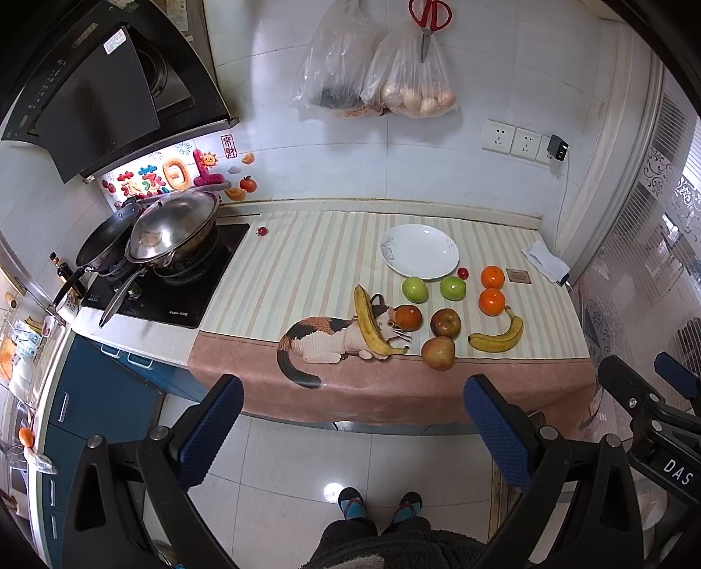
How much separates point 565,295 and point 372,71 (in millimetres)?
760

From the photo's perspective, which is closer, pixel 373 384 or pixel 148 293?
pixel 373 384

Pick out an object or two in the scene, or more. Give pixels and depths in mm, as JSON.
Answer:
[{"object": "lidded wok", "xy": [172, 230], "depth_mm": 561}, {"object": "empty white plate", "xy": [419, 256], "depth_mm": 693}, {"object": "folded cloth", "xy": [544, 260], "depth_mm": 652}, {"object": "persimmon-like fruit", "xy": [409, 317], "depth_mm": 538}]

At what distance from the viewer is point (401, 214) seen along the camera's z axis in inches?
32.26

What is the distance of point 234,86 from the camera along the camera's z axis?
509 millimetres

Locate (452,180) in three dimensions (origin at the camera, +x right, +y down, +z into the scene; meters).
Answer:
(0.298, -0.350, 0.709)

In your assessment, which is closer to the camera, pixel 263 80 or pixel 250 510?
pixel 263 80

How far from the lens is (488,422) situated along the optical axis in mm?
86

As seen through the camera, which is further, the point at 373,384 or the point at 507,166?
the point at 507,166

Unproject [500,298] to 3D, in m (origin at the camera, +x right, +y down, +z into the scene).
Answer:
(0.345, 0.002, 0.557)

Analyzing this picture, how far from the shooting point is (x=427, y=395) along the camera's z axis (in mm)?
483

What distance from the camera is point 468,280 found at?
0.645 m

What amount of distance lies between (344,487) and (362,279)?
37.79 inches

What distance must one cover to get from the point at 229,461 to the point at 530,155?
1.731 meters

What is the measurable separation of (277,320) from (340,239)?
0.302m

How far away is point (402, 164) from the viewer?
27.42 inches

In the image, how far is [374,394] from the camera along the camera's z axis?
0.494 metres

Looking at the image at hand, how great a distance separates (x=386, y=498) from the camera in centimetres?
95.4
